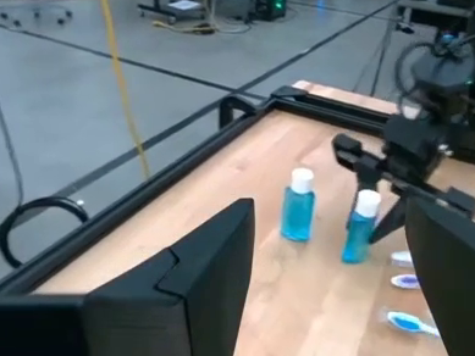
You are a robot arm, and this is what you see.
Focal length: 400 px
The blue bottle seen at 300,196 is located 333 millimeters from the end effector's fingertips.
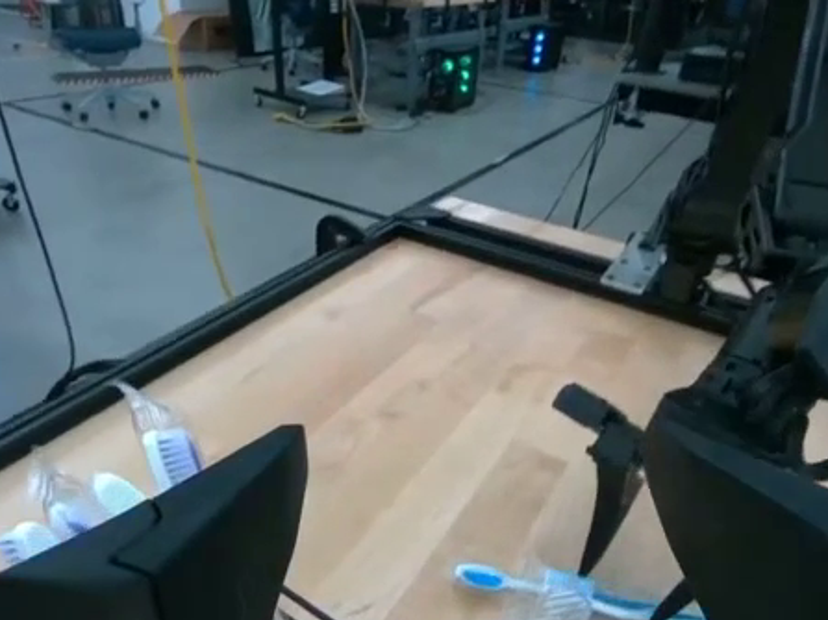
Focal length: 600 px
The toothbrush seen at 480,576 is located 302 millimeters from the end effector's fingertips.
